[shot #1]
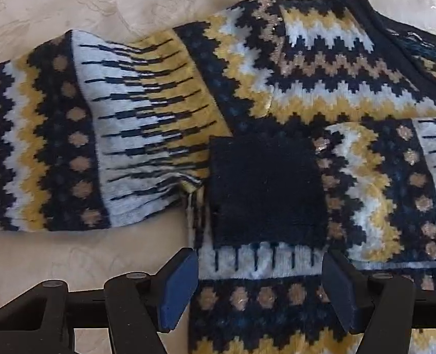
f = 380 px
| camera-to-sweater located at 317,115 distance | 0.257 metres. |
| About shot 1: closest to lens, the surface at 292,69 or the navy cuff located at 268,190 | The navy cuff located at 268,190. |
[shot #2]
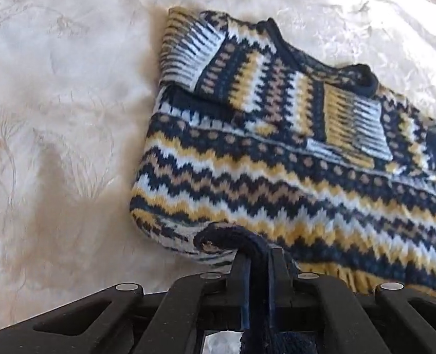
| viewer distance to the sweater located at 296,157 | 0.353 metres. |
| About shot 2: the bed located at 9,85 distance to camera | 0.287 metres. |
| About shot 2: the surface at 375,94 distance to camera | 0.502 metres. |
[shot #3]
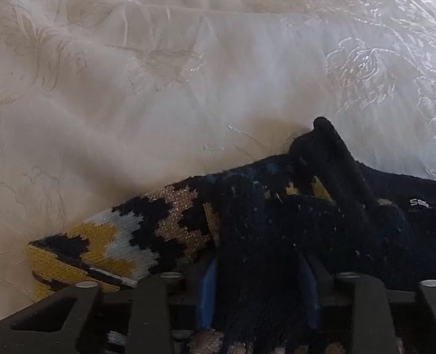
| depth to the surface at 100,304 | 0.089 metres. |
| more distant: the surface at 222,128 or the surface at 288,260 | The surface at 222,128. |
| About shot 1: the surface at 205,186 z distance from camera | 0.230 metres. |
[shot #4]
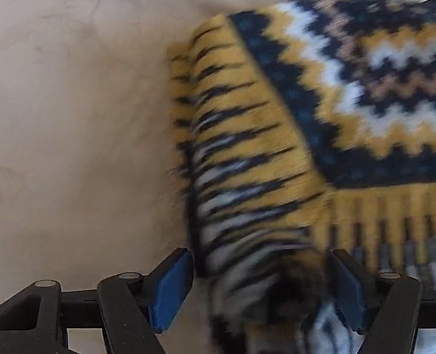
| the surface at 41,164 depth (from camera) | 0.194 metres. |
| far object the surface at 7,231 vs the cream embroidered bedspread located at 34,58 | The cream embroidered bedspread located at 34,58. |
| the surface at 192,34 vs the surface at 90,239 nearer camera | The surface at 90,239. |
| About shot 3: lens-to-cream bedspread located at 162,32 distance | 0.218 metres. |
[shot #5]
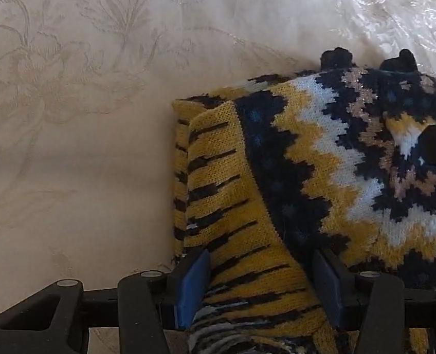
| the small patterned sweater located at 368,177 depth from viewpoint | 0.153 metres. |
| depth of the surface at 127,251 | 0.158 metres. |
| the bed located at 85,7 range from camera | 0.209 metres. |
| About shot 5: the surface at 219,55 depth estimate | 0.208 metres. |
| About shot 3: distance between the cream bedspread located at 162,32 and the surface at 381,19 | 0.173 metres. |
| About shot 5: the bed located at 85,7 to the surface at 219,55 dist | 0.090 metres. |
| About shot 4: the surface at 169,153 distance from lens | 0.201 metres. |
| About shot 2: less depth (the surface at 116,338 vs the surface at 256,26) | The surface at 116,338. |
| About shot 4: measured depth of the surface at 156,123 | 0.206 metres. |
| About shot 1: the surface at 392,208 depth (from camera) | 0.225 metres. |
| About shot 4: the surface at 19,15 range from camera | 0.238 metres. |
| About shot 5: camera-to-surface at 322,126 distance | 0.161 metres. |
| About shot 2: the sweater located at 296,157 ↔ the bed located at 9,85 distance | 0.267 metres. |
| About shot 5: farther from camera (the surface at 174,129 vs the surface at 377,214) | The surface at 174,129. |
